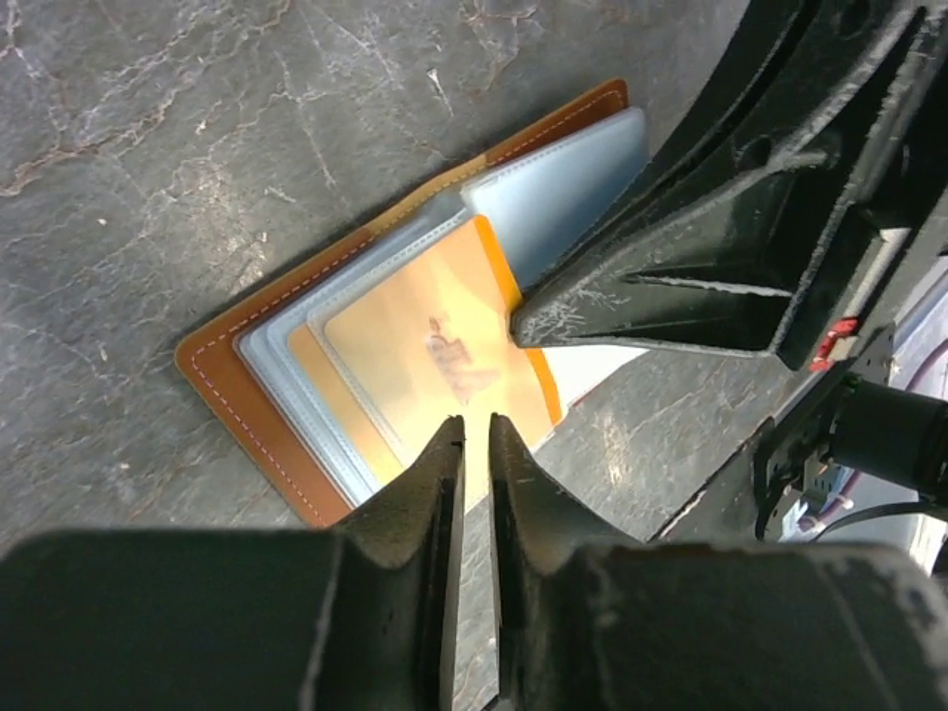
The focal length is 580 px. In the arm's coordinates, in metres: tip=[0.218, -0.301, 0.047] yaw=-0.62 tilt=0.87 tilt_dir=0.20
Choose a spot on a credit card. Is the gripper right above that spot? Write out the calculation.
Credit card: pixel (422, 341)
Spot straight below the gripper: (421, 407)
Error right in the picture ≈ 0.001 m
Error up in the picture ≈ 0.019 m
Picture right, in the arm's axes = (cos(yaw), sin(yaw)) = (cos(-0.62), sin(-0.62)) = (0.814, -0.581)
Picture up, in the arm's axes = (-sin(yaw), cos(yaw)) = (0.581, 0.814)
Move = error right × picture right + error up × picture up = 0.001 × (0.814, -0.581) + 0.019 × (0.581, 0.814) = (0.012, 0.015) m
New position = tip + move = (0.218, -0.301) + (0.012, 0.015) = (0.230, -0.286) m
Distance to move = √(0.012² + 0.015²) = 0.019 m
Lined up (within 0.02 m)? 0.019 < 0.02, so yes
